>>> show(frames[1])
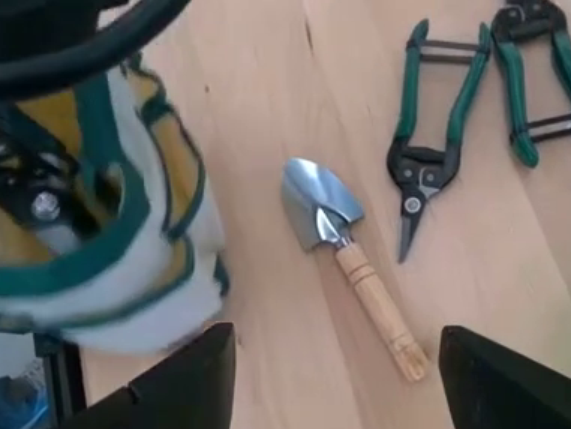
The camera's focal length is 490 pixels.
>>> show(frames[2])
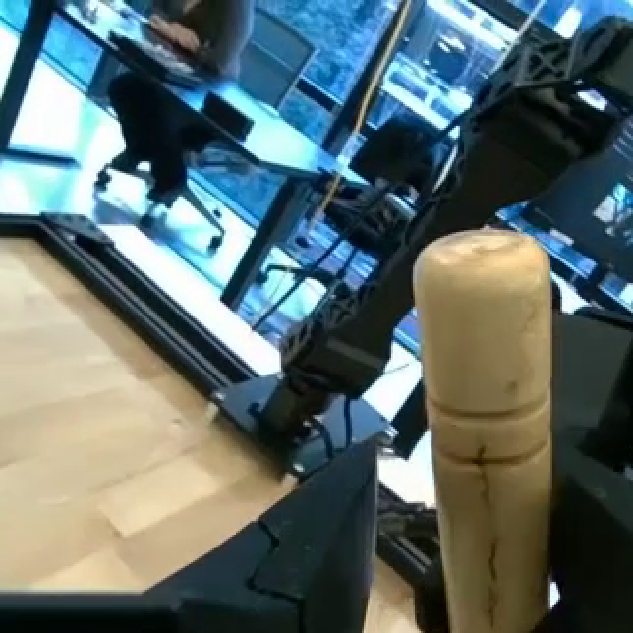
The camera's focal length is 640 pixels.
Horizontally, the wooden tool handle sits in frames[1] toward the right.
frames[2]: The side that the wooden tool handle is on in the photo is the right.
